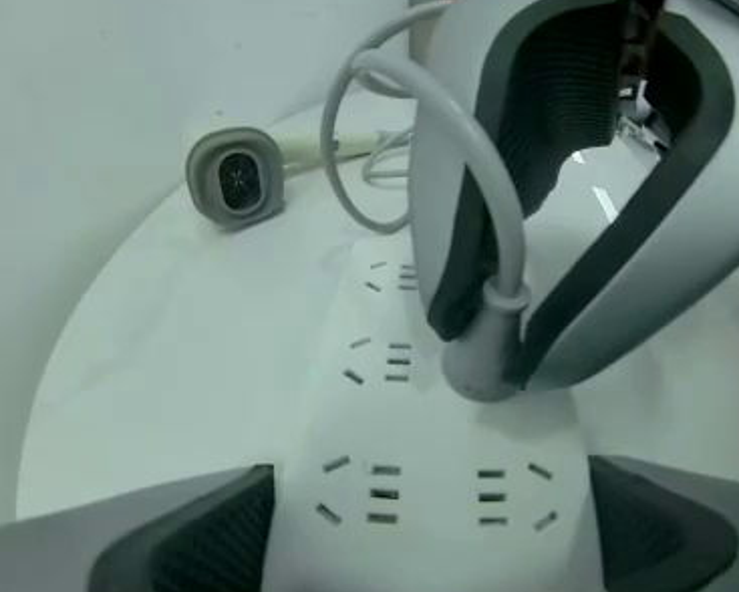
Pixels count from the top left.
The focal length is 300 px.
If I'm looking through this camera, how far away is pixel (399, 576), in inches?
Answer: 2.3
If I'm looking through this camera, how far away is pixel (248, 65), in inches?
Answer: 14.9
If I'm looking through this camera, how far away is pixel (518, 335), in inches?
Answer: 2.7
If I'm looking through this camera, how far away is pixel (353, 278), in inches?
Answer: 5.0
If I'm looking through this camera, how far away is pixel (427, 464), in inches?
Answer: 3.1
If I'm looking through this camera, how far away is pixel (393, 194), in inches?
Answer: 9.7
